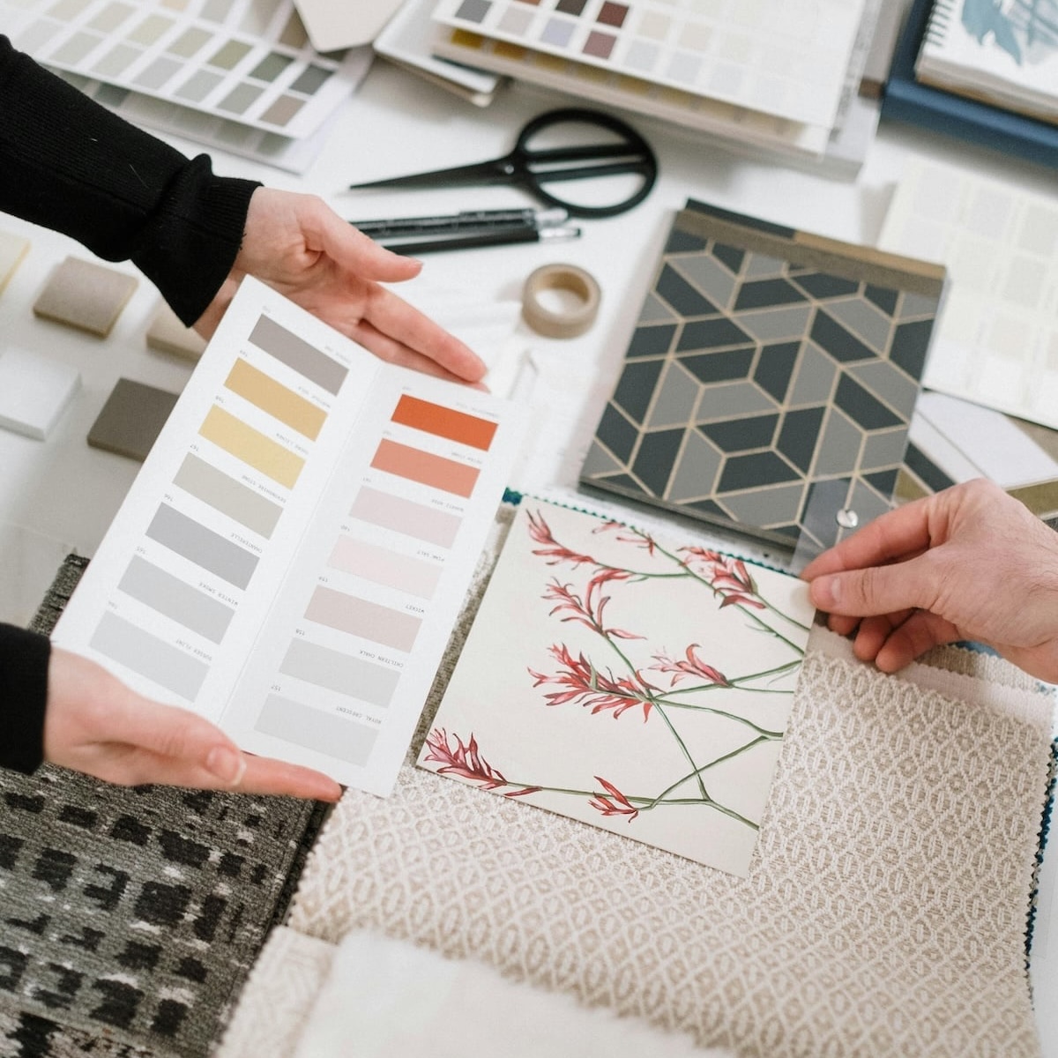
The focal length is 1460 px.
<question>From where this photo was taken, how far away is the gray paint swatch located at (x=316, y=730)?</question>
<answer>693 mm</answer>
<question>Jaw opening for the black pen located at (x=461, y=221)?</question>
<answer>10 mm</answer>
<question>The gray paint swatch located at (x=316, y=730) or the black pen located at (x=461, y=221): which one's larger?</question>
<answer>The black pen</answer>
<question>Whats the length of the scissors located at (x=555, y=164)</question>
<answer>188 mm</answer>
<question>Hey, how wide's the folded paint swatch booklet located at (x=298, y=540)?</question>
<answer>168 mm</answer>
